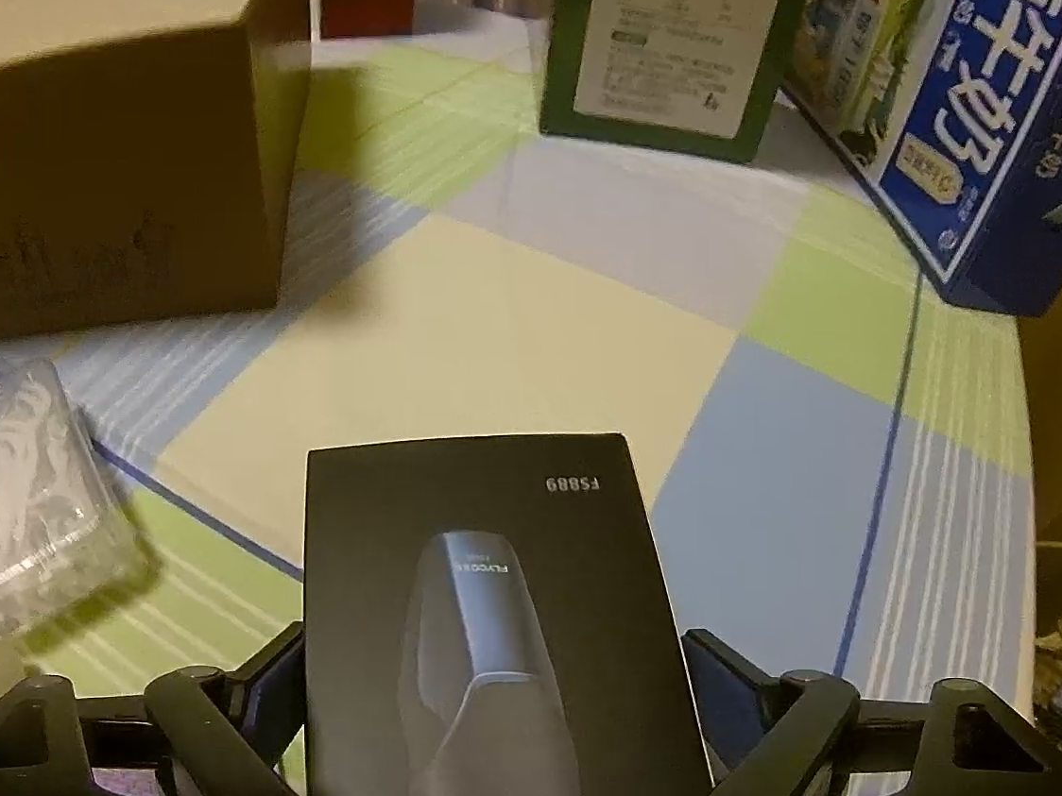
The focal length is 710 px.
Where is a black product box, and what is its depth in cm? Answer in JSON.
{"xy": [500, 670], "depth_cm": 11.6}
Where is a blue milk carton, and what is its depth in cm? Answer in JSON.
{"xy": [993, 52], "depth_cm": 24.0}
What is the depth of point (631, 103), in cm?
34.2
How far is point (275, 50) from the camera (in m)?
0.229
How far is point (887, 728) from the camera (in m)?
0.081
